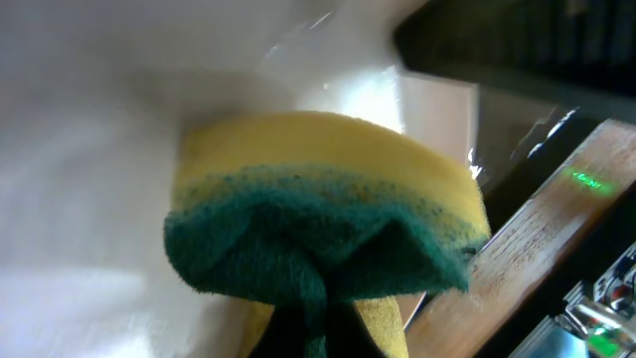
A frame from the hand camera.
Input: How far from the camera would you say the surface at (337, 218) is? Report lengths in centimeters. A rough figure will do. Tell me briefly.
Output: I'd estimate 6 cm.
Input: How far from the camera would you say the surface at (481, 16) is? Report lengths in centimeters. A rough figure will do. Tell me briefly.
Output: I'd estimate 9 cm.
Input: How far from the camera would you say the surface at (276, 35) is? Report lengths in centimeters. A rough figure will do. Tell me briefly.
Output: I'd estimate 9 cm.
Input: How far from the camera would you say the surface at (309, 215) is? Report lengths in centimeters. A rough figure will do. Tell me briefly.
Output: I'd estimate 6 cm.
